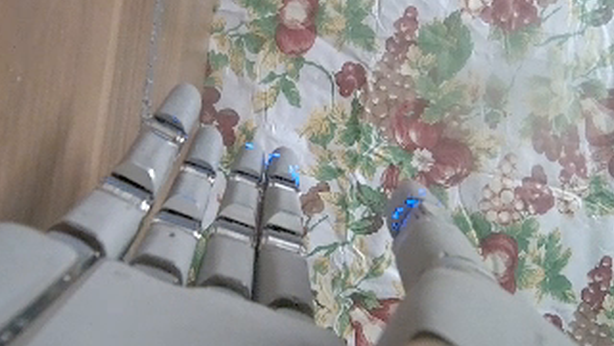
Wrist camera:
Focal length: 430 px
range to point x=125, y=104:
25.7 cm
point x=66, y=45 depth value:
17.4 cm
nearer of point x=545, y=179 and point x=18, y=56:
Point x=18, y=56
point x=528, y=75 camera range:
61.7 cm
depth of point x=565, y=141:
62.0 cm
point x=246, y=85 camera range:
57.8 cm
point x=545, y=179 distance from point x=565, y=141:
5.7 cm
